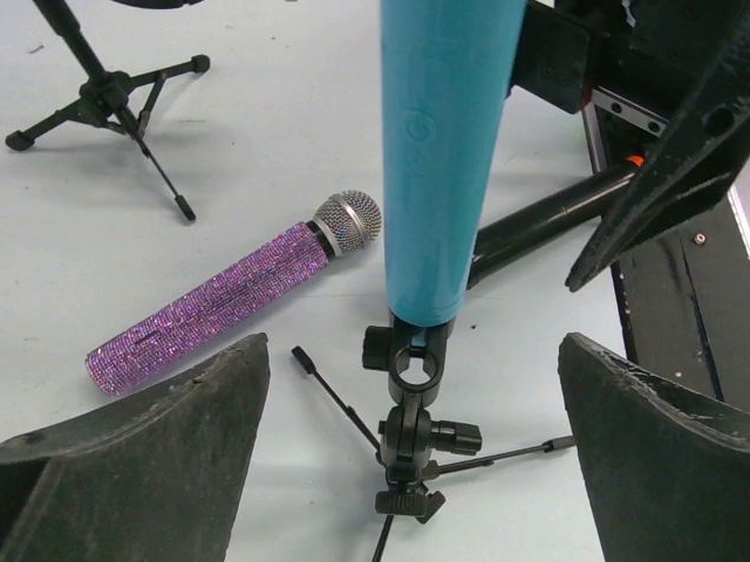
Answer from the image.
1. How far does the hand have to reach forward to get level with the purple glittery microphone seen at (340, 231)?
roughly 20.1 centimeters
2. How far is the purple glittery microphone seen at (340, 231) displaced sideways from the gripper fingers?
left by 5.8 centimeters
